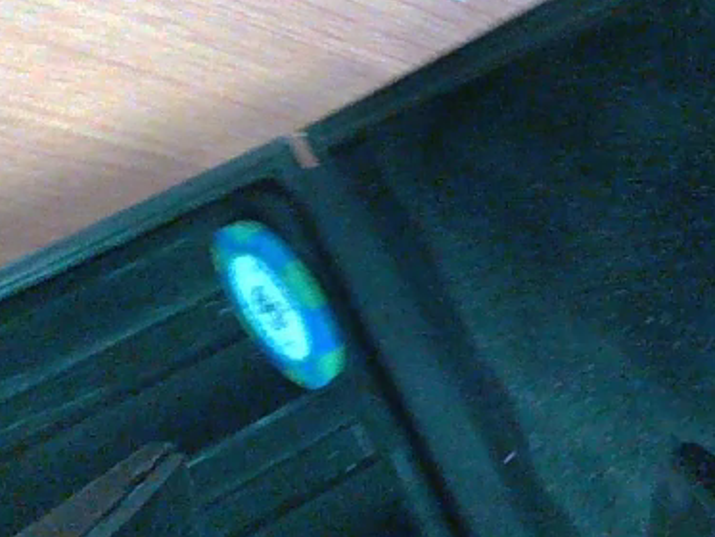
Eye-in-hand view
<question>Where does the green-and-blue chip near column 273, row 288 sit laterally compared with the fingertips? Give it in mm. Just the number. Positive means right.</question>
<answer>-32</answer>
